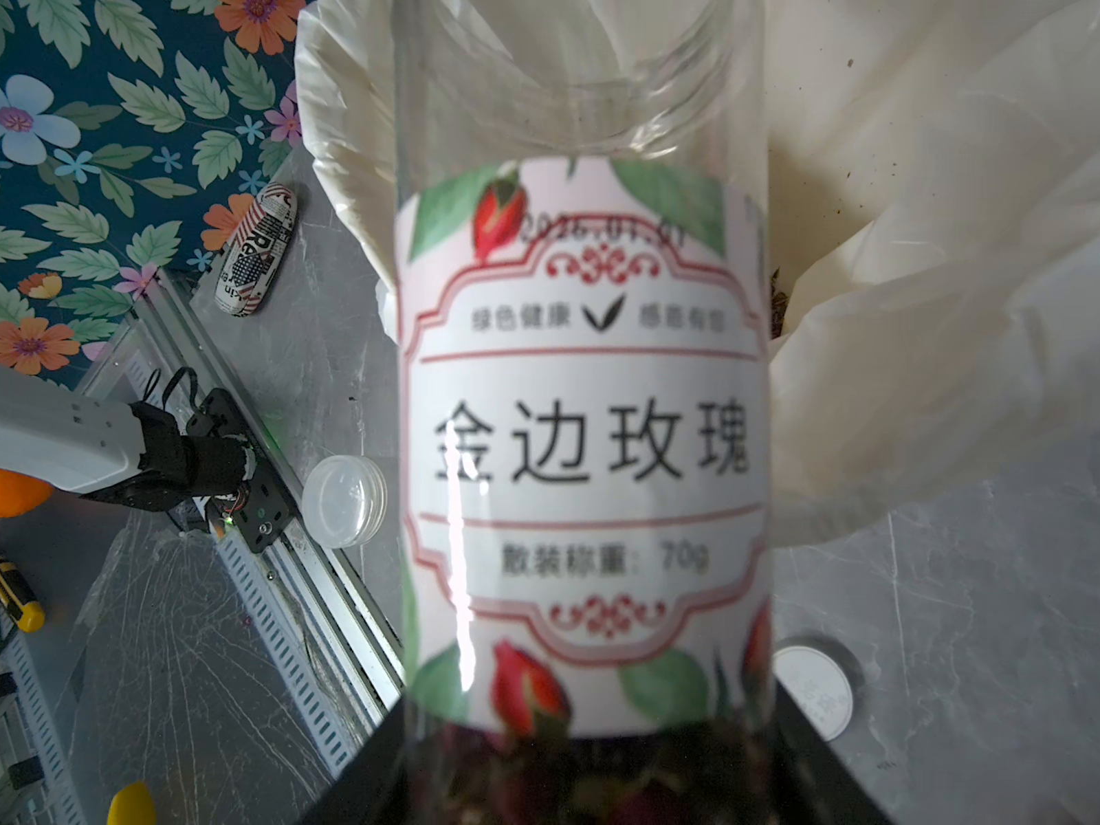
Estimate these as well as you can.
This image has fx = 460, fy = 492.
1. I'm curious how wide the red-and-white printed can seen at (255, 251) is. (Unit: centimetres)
The red-and-white printed can seen at (255, 251): about 6.4 centimetres.
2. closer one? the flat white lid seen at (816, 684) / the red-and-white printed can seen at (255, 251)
Going with the flat white lid.
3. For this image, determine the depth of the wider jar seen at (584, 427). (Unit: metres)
0.055 metres from the camera.
